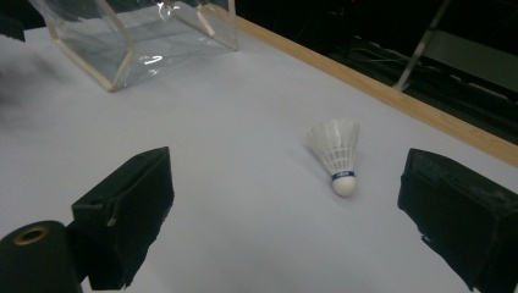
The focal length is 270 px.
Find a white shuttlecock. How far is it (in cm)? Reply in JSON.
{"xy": [336, 151], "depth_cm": 29.2}
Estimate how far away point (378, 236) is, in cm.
26.5
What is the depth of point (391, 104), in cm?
47.9
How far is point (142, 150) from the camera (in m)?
0.312
